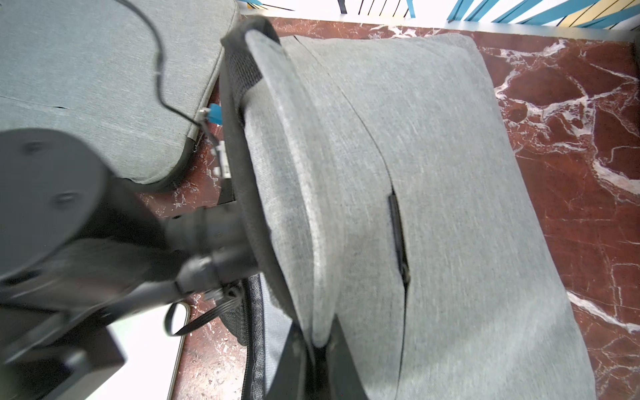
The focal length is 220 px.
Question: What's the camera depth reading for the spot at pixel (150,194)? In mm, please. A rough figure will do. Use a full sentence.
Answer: Measured from the camera, the spot at pixel (150,194) is 305 millimetres away.

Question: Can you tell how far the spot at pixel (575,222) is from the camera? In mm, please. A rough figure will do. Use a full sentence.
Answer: Looking through the camera, the spot at pixel (575,222) is about 260 millimetres away.

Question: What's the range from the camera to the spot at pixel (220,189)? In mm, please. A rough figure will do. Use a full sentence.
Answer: From where the picture was taken, the spot at pixel (220,189) is about 298 millimetres away.

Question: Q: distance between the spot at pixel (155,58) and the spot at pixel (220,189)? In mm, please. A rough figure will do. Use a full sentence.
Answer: The estimated distance from the spot at pixel (220,189) to the spot at pixel (155,58) is 201 millimetres.

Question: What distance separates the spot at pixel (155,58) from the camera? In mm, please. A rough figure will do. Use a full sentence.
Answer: The spot at pixel (155,58) appears at a camera distance of 317 millimetres.

